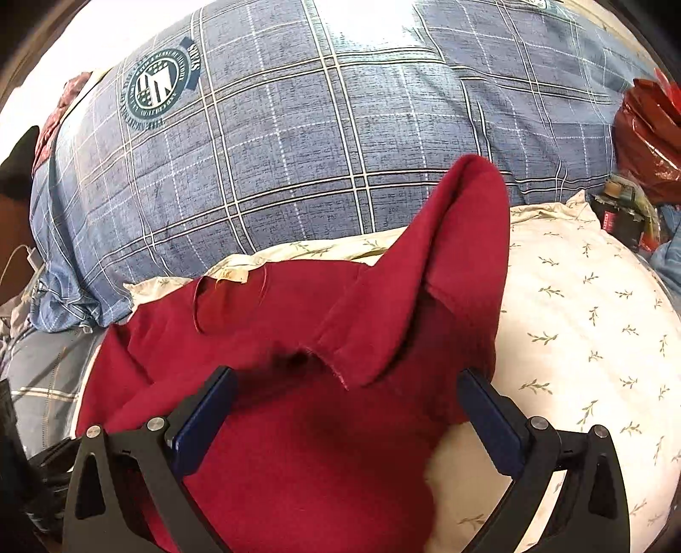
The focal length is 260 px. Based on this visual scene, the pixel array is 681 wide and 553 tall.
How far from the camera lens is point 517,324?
0.565 feet

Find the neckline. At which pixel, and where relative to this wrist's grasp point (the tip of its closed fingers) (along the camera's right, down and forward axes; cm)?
(230, 297), offset (-12.4, -2.5, 13.8)

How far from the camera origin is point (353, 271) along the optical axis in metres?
0.254

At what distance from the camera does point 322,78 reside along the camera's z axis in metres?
0.228

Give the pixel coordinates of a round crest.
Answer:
(159, 85)

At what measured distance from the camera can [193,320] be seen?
254 millimetres

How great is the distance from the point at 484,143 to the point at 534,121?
0.095 m

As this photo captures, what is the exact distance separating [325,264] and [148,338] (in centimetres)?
22.7

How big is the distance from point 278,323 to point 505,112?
1.145 feet

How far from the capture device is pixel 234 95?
235 millimetres

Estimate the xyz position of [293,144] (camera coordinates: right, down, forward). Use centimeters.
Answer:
(-5.7, -16.3, 26.3)

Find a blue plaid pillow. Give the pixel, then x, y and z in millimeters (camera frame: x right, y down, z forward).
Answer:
[340,141], at (-3, -164, 260)

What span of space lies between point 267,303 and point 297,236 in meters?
0.108

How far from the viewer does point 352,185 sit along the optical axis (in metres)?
0.281

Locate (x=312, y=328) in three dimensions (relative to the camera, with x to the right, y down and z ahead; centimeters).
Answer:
(-2.5, 3.3, 21.2)

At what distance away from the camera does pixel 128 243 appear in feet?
0.988

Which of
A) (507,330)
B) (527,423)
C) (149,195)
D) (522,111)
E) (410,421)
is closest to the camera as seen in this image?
(527,423)

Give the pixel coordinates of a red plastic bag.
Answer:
[647, 141]

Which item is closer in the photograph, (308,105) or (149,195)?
(308,105)

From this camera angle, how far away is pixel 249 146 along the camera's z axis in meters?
0.264
